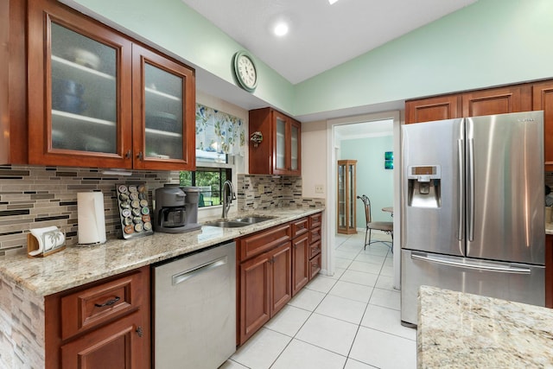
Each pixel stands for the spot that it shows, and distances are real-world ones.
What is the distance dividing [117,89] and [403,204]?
2.25m

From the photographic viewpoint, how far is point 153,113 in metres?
1.58

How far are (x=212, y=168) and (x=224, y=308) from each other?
1.42 m

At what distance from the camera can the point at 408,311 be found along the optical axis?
2.14 m

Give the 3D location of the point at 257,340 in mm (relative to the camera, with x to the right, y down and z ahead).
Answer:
(-148, 1236, 1974)

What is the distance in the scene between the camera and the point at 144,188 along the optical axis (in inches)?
68.7

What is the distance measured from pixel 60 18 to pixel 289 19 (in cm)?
151

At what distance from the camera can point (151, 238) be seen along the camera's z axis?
5.10ft

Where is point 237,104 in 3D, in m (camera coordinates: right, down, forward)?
(-0.43, -0.88, 2.73)

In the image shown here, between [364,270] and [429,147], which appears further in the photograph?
[364,270]

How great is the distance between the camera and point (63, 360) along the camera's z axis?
901mm

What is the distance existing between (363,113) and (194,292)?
8.86 feet

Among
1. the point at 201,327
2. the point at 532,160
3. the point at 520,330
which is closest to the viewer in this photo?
the point at 520,330

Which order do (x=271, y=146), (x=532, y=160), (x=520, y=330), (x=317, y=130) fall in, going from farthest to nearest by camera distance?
1. (x=317, y=130)
2. (x=271, y=146)
3. (x=532, y=160)
4. (x=520, y=330)

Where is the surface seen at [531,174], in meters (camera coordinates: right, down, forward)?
(1.81, -0.07, 1.76)

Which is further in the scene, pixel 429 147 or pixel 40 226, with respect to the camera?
pixel 429 147

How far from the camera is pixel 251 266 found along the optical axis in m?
1.88

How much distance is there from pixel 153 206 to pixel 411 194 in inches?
83.7

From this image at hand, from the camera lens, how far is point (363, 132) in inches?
228

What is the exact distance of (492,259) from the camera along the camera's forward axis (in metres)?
1.88

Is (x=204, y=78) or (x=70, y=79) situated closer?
(x=70, y=79)

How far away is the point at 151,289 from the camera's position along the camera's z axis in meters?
1.21

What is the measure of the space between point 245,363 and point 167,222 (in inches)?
44.1
